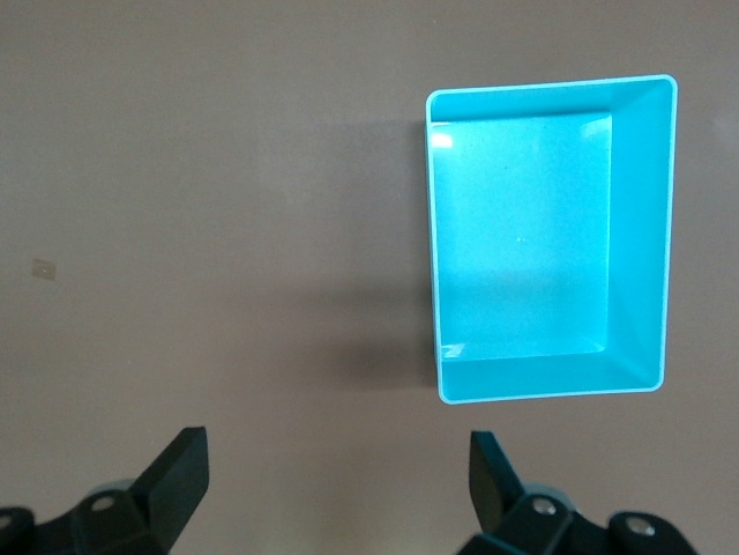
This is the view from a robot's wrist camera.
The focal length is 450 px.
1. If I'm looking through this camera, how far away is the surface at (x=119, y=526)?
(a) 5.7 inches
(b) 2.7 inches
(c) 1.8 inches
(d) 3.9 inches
(d)
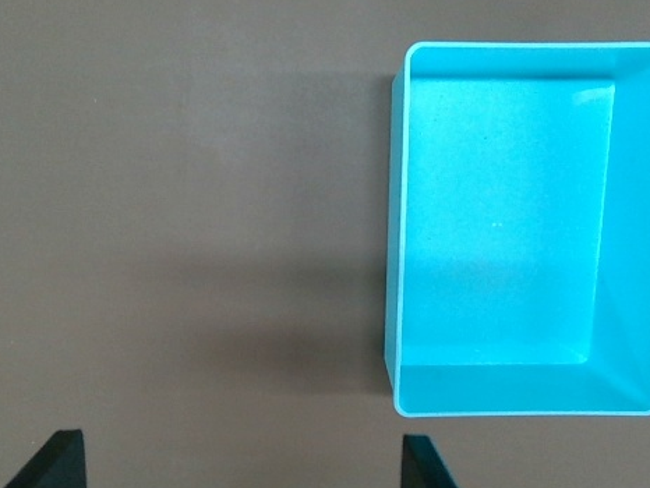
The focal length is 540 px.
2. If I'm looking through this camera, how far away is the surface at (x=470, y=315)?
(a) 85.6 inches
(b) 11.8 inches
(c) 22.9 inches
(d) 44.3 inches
(c)
